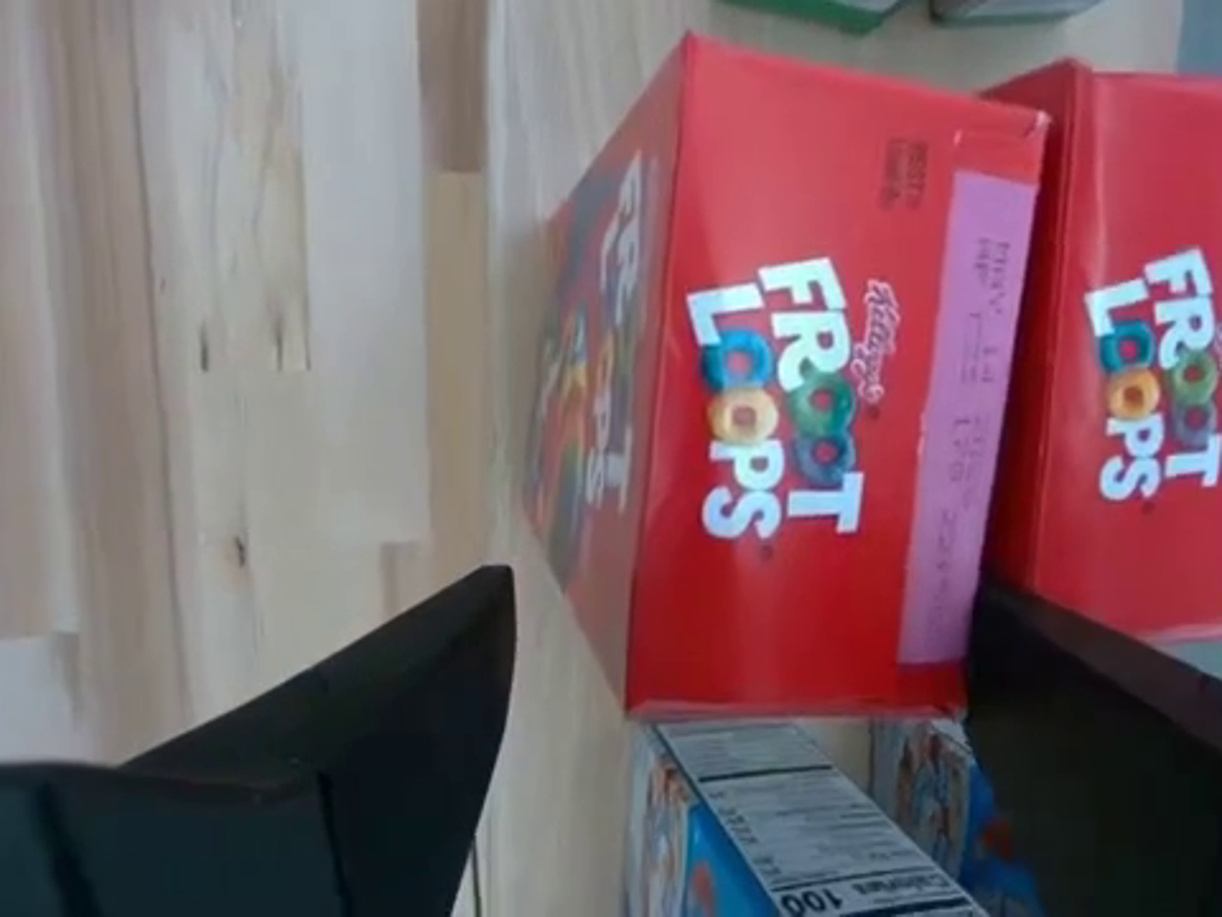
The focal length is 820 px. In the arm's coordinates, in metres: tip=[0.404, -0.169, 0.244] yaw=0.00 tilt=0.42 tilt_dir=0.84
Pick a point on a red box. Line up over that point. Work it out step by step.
Red box: pixel (795, 215)
Where the gripper would land: (731, 606)
Error right in the picture ≈ -0.003 m
Error up in the picture ≈ 0.045 m
Picture right, in the arm's axes = (cos(yaw), sin(yaw)) = (cos(0.00), sin(0.00)) = (1.000, 0.000)
Picture up, in the arm's axes = (-sin(yaw), cos(yaw)) = (0.000, 1.000)
Move = error right × picture right + error up × picture up = -0.003 × (1.000, 0.000) + 0.045 × (0.000, 1.000) = (-0.003, 0.045) m
Target = tip + move = (0.404, -0.169) + (-0.003, 0.045) = (0.401, -0.124) m
Distance to move = √((-0.003)² + 0.045²) = 0.045 m
Lined up already (within 0.02 m)? 0.045 ≥ 0.02, so no
